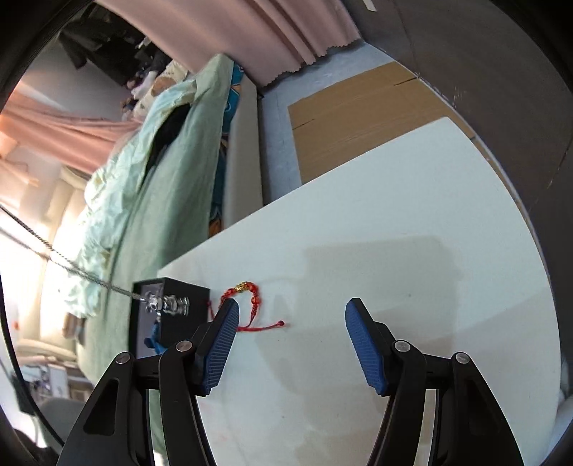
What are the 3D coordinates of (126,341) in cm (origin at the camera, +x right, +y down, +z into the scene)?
(-34.4, 19.8, 33.9)

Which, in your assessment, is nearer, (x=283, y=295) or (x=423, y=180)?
(x=423, y=180)

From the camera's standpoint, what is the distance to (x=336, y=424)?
0.394 feet

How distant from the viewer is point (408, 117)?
634mm

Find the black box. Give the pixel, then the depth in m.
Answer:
(186,327), 0.197 m

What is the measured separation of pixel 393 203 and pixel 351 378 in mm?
129

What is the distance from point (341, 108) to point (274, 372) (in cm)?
101.5

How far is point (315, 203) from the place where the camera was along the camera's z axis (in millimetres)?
190

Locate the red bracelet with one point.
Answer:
(242,288)

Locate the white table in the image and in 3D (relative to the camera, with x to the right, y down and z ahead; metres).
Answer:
(412,222), at (0.086, -0.017, 0.138)

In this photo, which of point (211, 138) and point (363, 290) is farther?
point (211, 138)

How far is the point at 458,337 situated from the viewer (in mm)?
98

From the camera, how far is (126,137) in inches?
46.01

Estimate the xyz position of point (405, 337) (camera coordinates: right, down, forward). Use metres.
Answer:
(0.074, 0.058, 0.119)

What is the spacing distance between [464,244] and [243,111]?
1.013 meters

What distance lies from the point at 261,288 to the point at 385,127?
780 mm

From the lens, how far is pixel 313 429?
0.416 feet

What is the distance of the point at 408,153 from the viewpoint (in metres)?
0.151

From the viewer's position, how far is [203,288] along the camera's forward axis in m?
0.229

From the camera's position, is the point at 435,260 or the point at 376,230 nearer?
the point at 435,260
